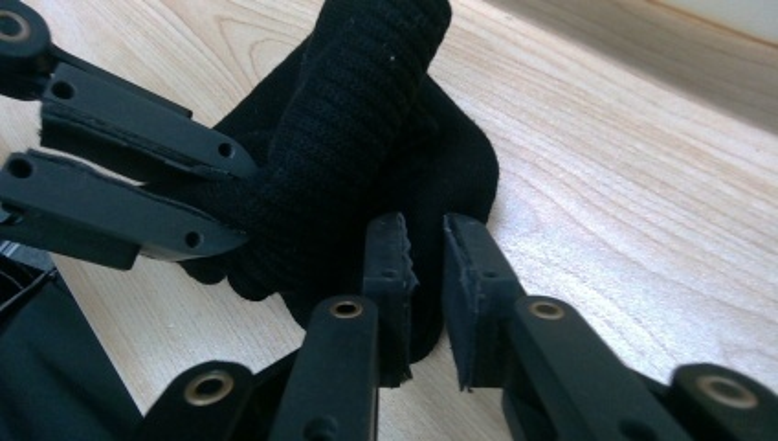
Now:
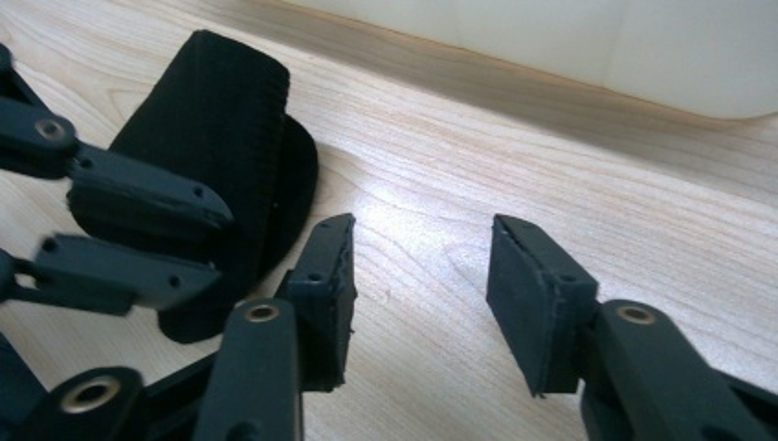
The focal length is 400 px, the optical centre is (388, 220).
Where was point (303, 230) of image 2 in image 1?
hidden
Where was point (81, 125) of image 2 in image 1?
[180, 58]
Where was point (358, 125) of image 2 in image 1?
[581, 132]
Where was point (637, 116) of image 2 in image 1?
out of view
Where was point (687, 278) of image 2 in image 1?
out of view
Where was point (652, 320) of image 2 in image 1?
on the gripper
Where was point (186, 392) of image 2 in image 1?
on the gripper
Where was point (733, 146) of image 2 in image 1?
out of view
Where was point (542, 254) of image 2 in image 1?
on the gripper
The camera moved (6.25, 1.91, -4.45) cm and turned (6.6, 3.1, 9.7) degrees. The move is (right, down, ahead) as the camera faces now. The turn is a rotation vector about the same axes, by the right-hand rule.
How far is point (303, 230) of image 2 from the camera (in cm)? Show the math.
Match in image 1: hidden, so can't triangulate
Depth by eye ≈ 16.4 cm
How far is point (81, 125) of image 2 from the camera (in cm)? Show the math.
Match in image 1: (180, 58)
Lens distortion: small
Corrected for the turn = (180, 58) rotated by (-6.6, -3.1, -9.7) degrees = (139, 144)
Shift in x = 139 - 81 = 58 px
Pixels from centre = 139 - 388 = -249 px
Depth = (focal length * move right - pixels from centre * move ahead) / shift = (400 * 6.25 - (-249) * (-4.45)) / 58 = (2500 - 1108.05) / 58 = 1391.95 / 58 = 24.0 cm
